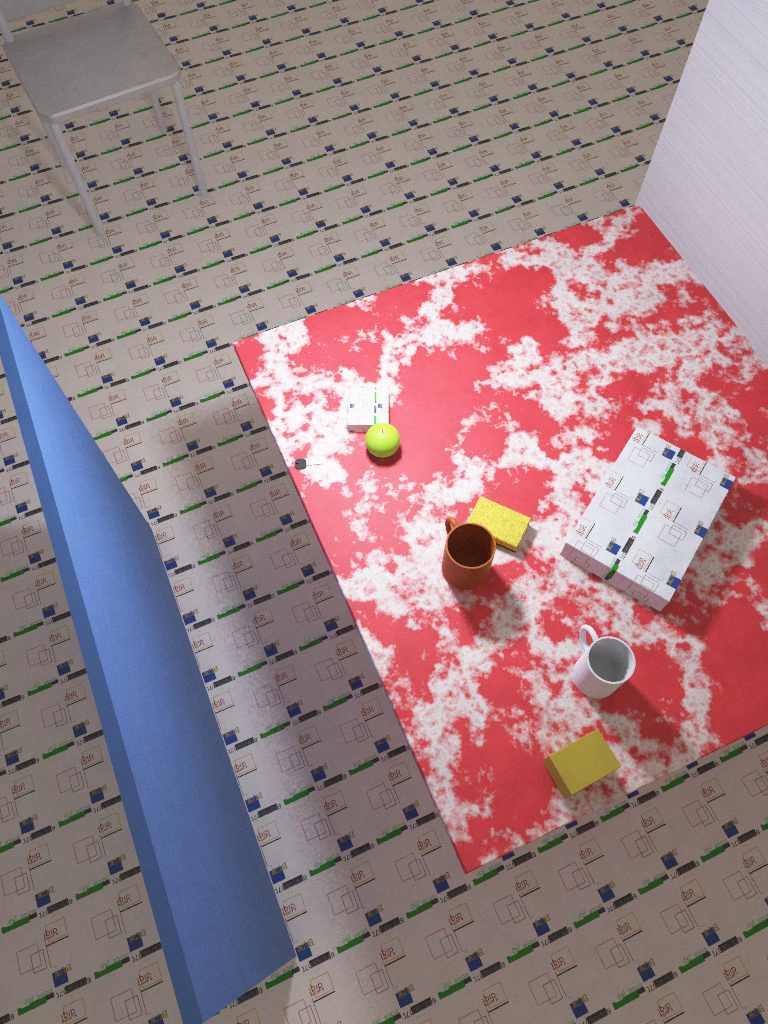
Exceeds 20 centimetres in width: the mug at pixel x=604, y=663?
Nope.
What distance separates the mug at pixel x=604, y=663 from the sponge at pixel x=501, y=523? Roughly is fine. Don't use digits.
Thirty centimetres.
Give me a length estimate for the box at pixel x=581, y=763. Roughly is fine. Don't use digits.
Ten centimetres.
